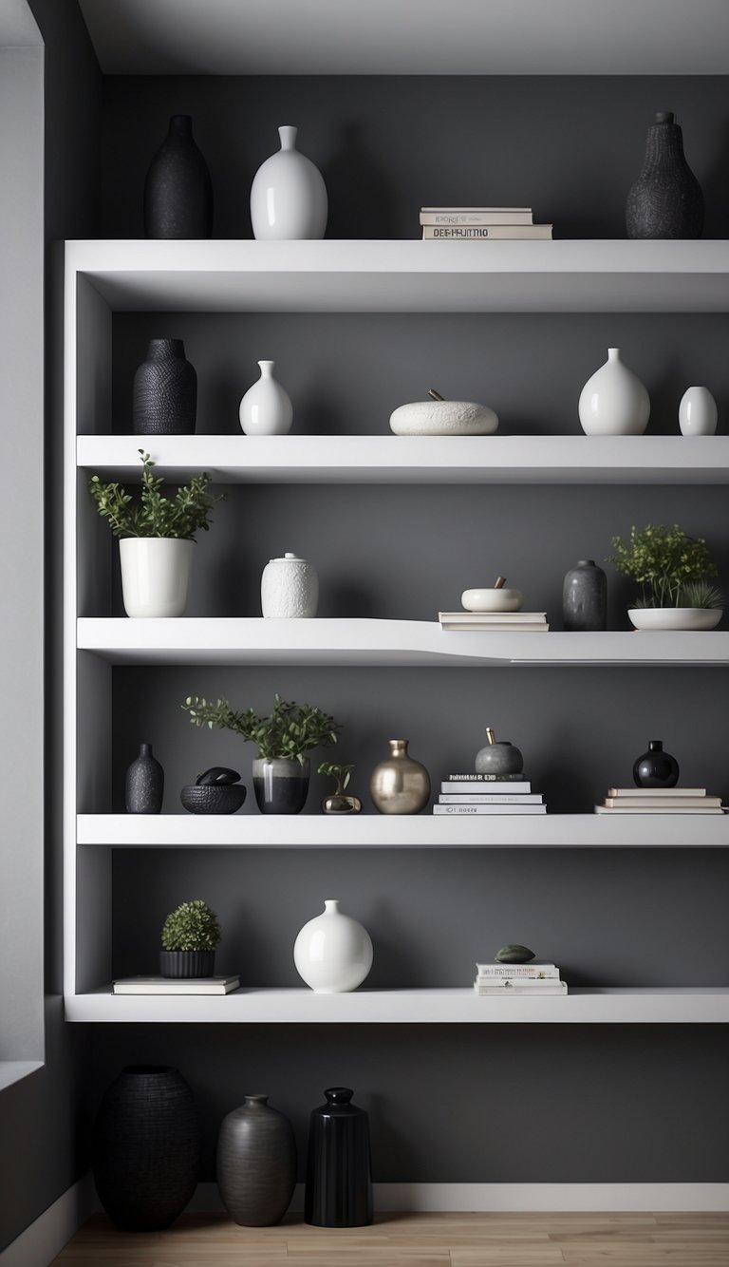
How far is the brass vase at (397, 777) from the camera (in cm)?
299.8
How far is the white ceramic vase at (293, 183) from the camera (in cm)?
305.9
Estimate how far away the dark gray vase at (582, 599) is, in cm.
301.8
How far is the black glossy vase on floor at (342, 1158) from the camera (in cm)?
291.0
